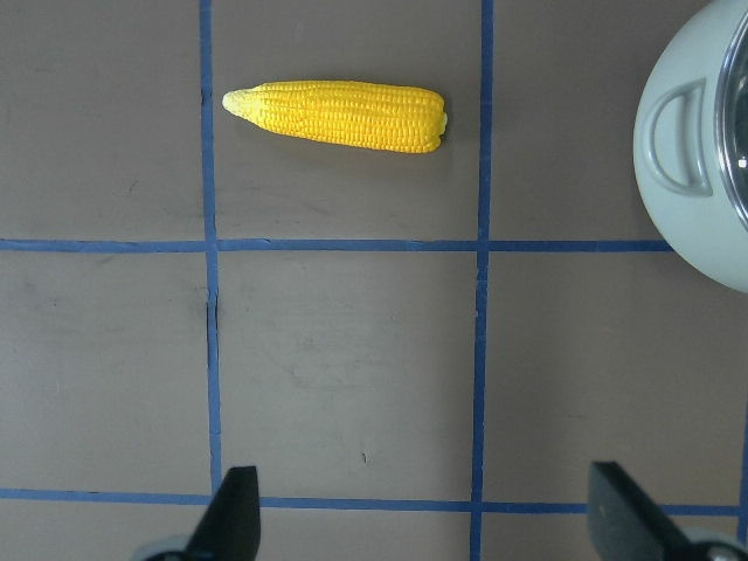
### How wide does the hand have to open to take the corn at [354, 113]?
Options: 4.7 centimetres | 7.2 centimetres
4.7 centimetres

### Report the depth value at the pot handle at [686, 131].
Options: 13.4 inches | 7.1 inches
13.4 inches

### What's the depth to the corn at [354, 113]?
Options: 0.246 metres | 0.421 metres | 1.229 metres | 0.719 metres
0.421 metres

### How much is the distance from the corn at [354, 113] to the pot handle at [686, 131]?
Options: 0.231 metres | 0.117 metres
0.231 metres

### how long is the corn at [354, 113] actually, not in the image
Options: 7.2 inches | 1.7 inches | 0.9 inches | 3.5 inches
7.2 inches

